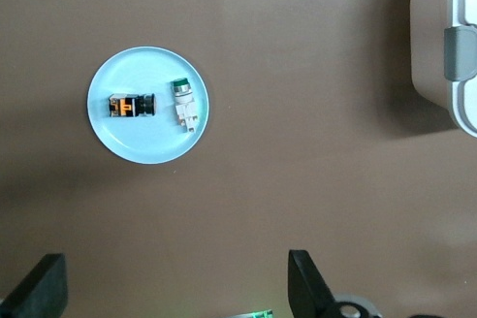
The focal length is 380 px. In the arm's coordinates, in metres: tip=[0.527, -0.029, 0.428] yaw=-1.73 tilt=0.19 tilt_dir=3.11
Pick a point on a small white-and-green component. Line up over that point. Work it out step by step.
Small white-and-green component: at (186, 101)
Going straight down, the gripper lands at: (189, 83)
Error right in the image ≈ -0.005 m
Error up in the image ≈ -0.024 m
Image right, in the arm's axes = (cos(yaw), sin(yaw)) = (cos(-1.73), sin(-1.73)) = (-0.159, -0.987)
Image up, in the arm's axes = (-sin(yaw), cos(yaw)) = (0.987, -0.159)
Move = error right × image right + error up × image up = -0.005 × (-0.159, -0.987) + (-0.024) × (0.987, -0.159) = (-0.023, 0.009) m
Goal = tip + move = (0.527, -0.029) + (-0.023, 0.009) = (0.504, -0.020) m
Distance to move = √((-0.023)² + 0.009²) = 0.025 m
Lined up before moving (within 0.02 m)? 0.025 ≥ 0.02, so no
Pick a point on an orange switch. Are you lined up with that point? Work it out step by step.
Orange switch: at (131, 105)
Going straight down, the gripper lands at: (189, 83)
Error right in the image ≈ -0.088 m
Error up in the image ≈ -0.027 m
Image right, in the arm's axes = (cos(yaw), sin(yaw)) = (cos(-1.73), sin(-1.73)) = (-0.159, -0.987)
Image up, in the arm's axes = (-sin(yaw), cos(yaw)) = (0.987, -0.159)
Move = error right × image right + error up × image up = -0.088 × (-0.159, -0.987) + (-0.027) × (0.987, -0.159) = (-0.013, 0.091) m
Goal = tip + move = (0.527, -0.029) + (-0.013, 0.091) = (0.514, 0.062) m
Distance to move = √((-0.013)² + 0.091²) = 0.092 m
Lined up (within 0.02 m)? 0.092 ≥ 0.02, so no
